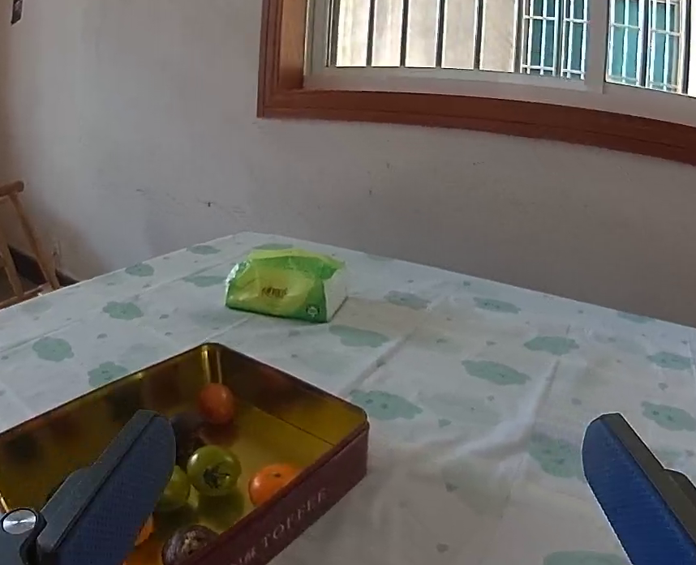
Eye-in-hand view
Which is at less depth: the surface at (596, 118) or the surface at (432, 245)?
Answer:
The surface at (596, 118).
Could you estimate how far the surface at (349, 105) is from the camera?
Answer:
1.037 m.
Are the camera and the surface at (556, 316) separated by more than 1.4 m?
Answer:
No.
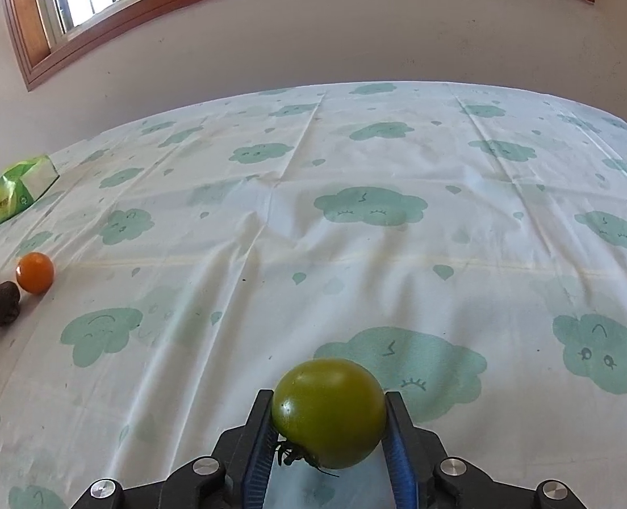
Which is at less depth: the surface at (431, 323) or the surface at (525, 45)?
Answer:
The surface at (431, 323).
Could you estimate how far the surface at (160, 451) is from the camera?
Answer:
0.121 m.
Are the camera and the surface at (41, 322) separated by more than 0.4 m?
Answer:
No.
